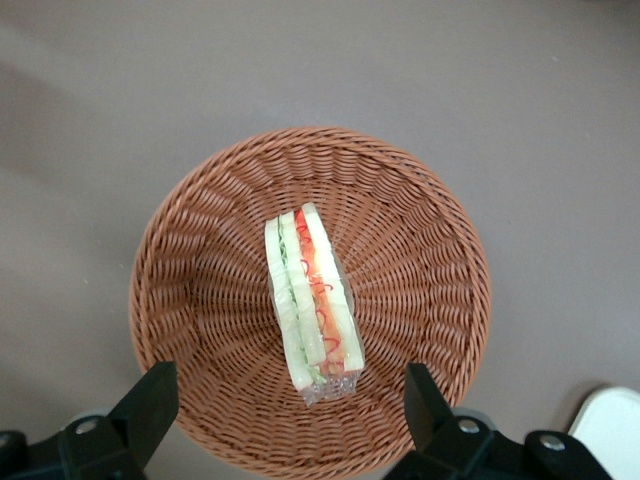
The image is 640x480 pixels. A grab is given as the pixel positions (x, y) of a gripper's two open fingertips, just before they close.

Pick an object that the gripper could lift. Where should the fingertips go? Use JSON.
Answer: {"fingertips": [[260, 348], [376, 305]]}

